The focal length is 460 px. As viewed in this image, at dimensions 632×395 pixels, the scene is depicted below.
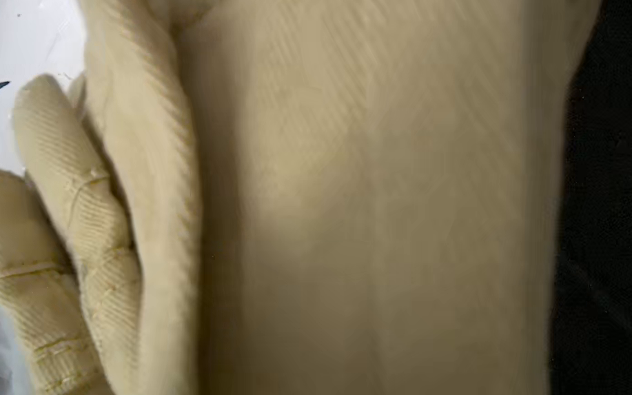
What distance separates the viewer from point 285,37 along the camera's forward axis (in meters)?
0.070

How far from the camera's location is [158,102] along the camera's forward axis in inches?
2.87

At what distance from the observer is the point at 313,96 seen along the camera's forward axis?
6.6cm

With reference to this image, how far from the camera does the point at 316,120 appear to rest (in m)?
0.066

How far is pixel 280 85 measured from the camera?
0.230ft

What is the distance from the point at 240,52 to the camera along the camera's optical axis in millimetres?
75

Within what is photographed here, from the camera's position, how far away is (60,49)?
394 mm

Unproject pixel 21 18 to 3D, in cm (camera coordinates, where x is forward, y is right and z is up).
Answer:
(37.0, -22.9, 12.8)

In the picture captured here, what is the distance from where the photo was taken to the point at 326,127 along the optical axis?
65 mm

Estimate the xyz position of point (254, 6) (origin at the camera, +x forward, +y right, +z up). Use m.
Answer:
(0.074, -0.009, 0.027)

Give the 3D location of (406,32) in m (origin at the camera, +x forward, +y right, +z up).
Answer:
(0.059, 0.011, 0.018)

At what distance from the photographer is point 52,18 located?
14.79 inches
